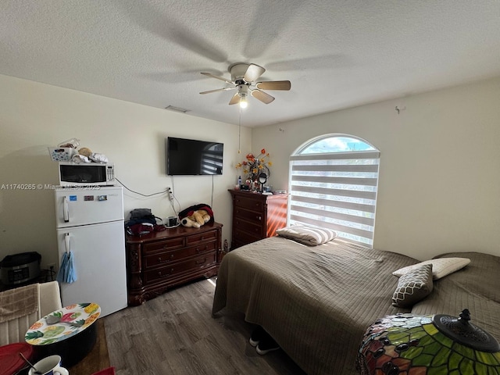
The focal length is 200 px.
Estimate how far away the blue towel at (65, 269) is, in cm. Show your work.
Opposite edges: (65, 252), (69, 283)
True size ≈ 29.8 cm
Size in pixels = √((69 - 65)² + (283 - 252)²) = 31 px
Distance from the camera = focal length · true size / size in pixels = 200 · 29.8 / 31 = 192.3 cm
